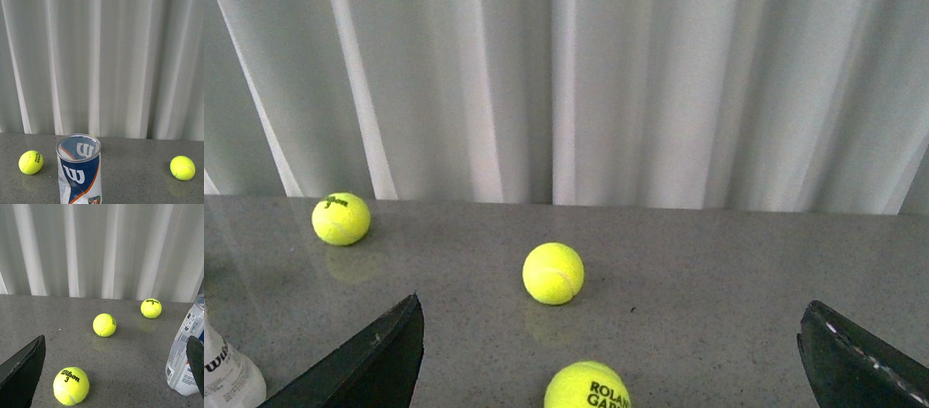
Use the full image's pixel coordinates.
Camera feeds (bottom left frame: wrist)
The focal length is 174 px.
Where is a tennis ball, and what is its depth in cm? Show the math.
Pixel: (70, 386)
Opposite edges: (53, 386), (89, 386)
Size in the image = 89 − 53 = 36 px
Actual size ≈ 6.8 cm
Depth = focal length × actual size ÷ size in the image = 174 × 6.8 ÷ 36 = 32.9 cm
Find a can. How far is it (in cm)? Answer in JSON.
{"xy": [182, 351], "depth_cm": 32.5}
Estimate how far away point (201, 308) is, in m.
0.268
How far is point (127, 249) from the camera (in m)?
0.607
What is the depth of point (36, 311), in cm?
60.4
